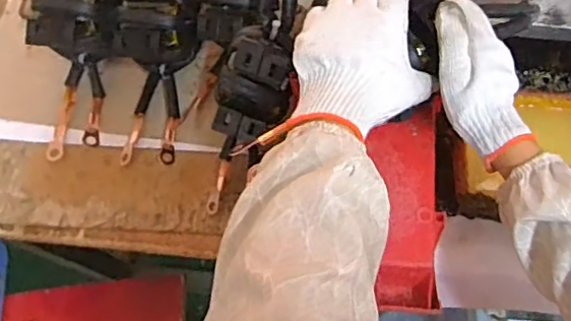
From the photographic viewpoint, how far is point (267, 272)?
31.7cm

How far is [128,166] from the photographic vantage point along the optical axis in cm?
69.5

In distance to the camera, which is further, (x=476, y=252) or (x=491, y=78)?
(x=476, y=252)

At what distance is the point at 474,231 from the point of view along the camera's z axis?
580 mm

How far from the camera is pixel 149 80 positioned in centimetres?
72.4

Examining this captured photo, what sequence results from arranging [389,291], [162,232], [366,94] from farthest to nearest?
[162,232] → [389,291] → [366,94]

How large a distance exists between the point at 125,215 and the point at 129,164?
0.059 meters

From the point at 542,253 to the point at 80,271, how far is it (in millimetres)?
823

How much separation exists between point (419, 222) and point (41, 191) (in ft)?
1.419

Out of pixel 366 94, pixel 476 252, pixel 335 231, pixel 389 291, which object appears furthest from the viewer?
pixel 476 252

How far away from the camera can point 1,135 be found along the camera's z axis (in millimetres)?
726

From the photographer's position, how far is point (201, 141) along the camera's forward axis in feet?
2.300

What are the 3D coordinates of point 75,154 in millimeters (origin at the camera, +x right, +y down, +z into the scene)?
(-228, -10, 706)

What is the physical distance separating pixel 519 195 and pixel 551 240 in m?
0.040

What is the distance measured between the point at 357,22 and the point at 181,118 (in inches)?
13.18

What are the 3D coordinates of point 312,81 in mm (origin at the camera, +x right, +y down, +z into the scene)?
(21, -59, 425)

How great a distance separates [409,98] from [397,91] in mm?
17

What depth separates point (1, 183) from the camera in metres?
0.707

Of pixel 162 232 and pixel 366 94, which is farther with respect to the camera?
pixel 162 232

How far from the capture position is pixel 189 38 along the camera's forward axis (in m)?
0.685

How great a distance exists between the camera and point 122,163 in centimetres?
69.2

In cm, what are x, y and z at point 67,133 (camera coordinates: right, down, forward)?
(-24.1, -3.5, 71.5)
